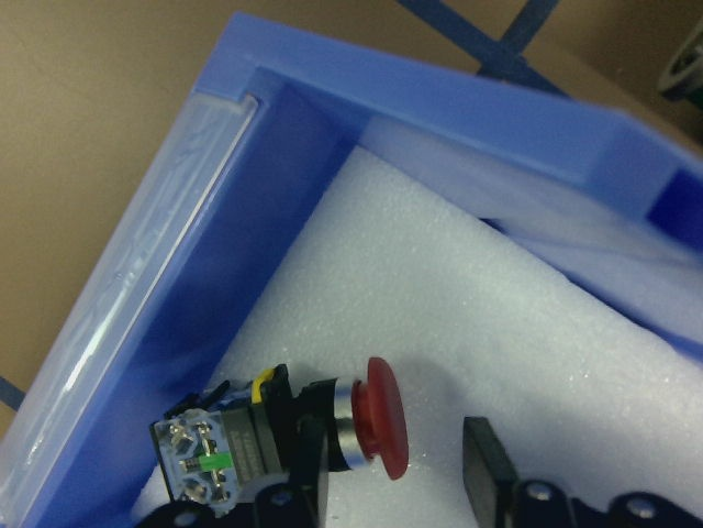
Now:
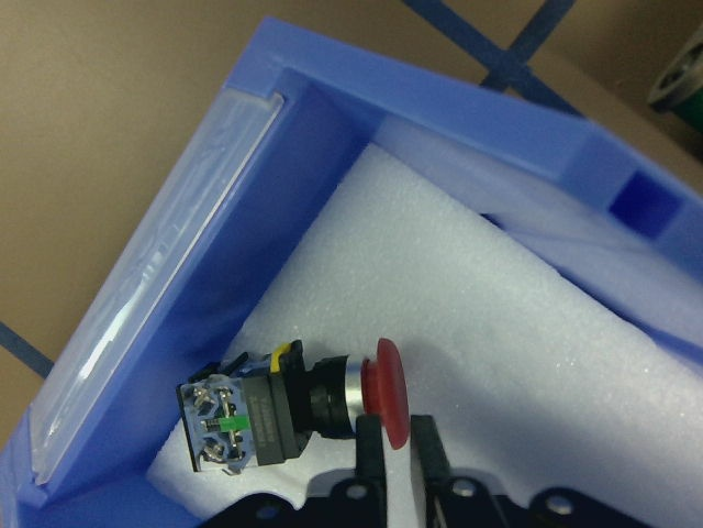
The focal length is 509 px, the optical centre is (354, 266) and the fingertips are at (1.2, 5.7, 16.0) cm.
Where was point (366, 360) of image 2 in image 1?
[357, 382]
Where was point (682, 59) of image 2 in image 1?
[694, 42]
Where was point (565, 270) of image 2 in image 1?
[574, 275]
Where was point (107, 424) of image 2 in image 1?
[79, 467]
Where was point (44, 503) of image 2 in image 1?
out of view
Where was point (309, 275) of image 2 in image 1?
[296, 292]
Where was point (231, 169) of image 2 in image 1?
[204, 180]
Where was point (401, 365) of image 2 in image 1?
[396, 386]
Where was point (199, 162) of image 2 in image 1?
[172, 170]
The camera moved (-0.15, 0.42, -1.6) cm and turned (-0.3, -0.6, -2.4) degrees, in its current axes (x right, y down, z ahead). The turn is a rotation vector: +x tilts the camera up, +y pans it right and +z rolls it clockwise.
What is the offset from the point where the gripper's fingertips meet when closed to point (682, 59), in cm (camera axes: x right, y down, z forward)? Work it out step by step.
Match in image 1: (694, 42)
Lens distortion: small
With the camera's turn undone = (694, 42) rotated by (0.3, 0.6, 2.4) degrees = (712, 52)
Parallax in x = 712 - 682 = 30 px
Pixels from centre = 712 - 354 = 358 px
Depth = (focal length · move right - pixels from centre · move ahead) / parallax = (509 · (-0.15) - 358 · (-1.6)) / 30 = (-76.35 - (-572.8)) / 30 = 496.45 / 30 = 16.5 cm
Right of the camera = (x - centre x) · depth / focal length = (682 - 354) · 16.5 / 509 = 10.6 cm
Down from the camera = (y - centre y) · depth / focal length = (59 - 266) · 16.5 / 509 = -6.7 cm
Offset = (right, down, depth) - fingertips = (10.6, -6.7, 16.5) - (1.2, 5.7, 16.0) = (9.4, -12.4, 0.5) cm
Between the fingers? no
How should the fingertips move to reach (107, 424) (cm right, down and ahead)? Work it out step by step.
Match in image 1: (79, 467)
Lens distortion: small
With the camera's turn undone = (79, 467) rotated by (0.3, 0.6, 2.4) degrees = (78, 451)
Parallax in x = 78 - 107 = -29 px
Pixels from centre = 78 - 354 = -276 px
Depth = (focal length · move right - pixels from centre · move ahead) / parallax = (509 · (-0.15) - (-276) · (-1.6)) / (-29) = (-76.35 - 441.6) / (-29) = -517.95 / (-29) = 17.9 cm
Right of the camera = (x - centre x) · depth / focal length = (107 - 354) · 17.9 / 509 = -8.7 cm
Down from the camera = (y - centre y) · depth / focal length = (424 - 266) · 17.9 / 509 = 5.6 cm
Offset = (right, down, depth) - fingertips = (-8.7, 5.6, 17.9) - (1.2, 5.7, 16.0) = (-9.9, -0.1, 1.9) cm
Between the fingers? no
